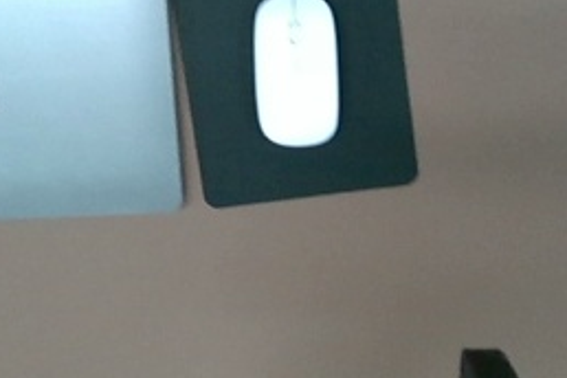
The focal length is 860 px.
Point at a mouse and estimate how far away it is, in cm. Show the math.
Location: (297, 69)
Edge pixels: (253, 69), (337, 69)
Apparent size = 337 - 253 = 84 px
True size ~ 6.0 cm
Distance from the camera = focal length * true size / apparent size = 860 * 6.0 / 84 = 61.4 cm
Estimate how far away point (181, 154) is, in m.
0.651
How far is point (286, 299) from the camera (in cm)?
66.7
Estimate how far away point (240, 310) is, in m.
0.670
